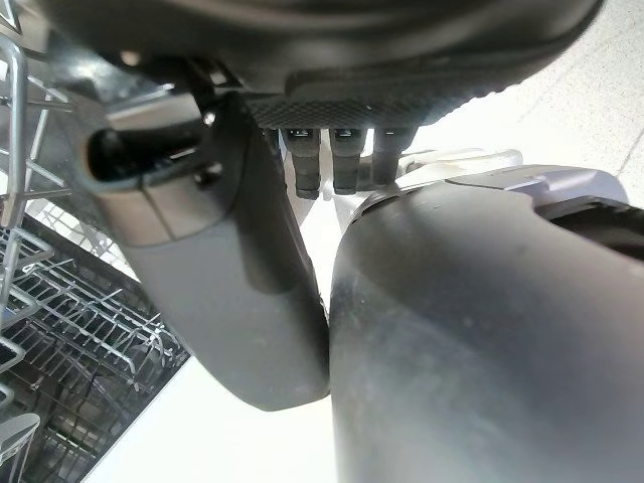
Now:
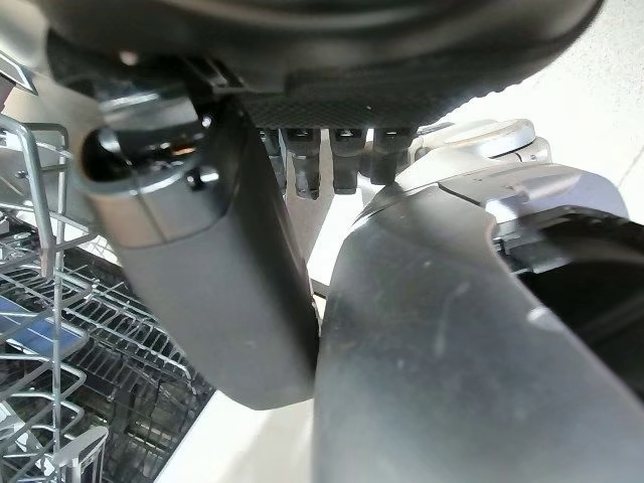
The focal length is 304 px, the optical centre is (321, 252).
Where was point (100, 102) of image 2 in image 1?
on the gripper
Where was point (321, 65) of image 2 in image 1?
on the gripper
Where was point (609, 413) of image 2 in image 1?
out of view
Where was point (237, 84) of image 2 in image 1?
on the gripper
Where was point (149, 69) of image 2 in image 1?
on the gripper
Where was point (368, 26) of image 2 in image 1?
on the gripper
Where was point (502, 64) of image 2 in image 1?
on the gripper
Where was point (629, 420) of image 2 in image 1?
out of view
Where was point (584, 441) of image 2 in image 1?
out of view
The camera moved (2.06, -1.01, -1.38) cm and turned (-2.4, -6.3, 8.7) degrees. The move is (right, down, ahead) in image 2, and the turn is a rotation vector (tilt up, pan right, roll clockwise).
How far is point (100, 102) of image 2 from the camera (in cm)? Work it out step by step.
In image 1: it moves with the camera, so can't triangulate
Depth ≈ 4.4 cm
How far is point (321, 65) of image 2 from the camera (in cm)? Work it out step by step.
In image 1: it moves with the camera, so can't triangulate
Depth ≈ 4.8 cm
